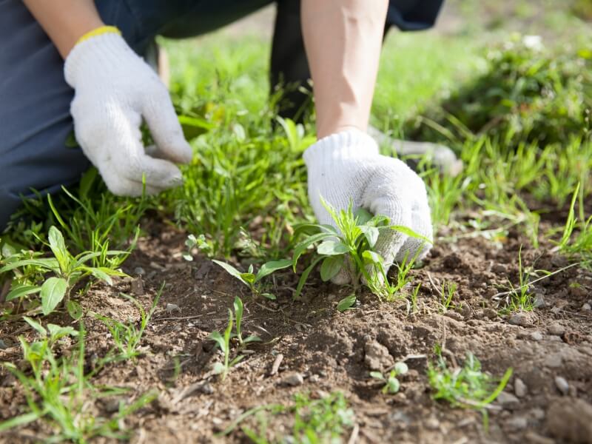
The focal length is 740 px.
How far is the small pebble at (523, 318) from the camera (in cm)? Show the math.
Opposite edges: (508, 317), (535, 320)
Real size ≈ 2.4 cm
Size in pixels = √((535 - 508)² + (320 - 317)²) = 27 px
Depth = focal length · real size / size in pixels = 740 · 2.4 / 27 = 65.8 cm
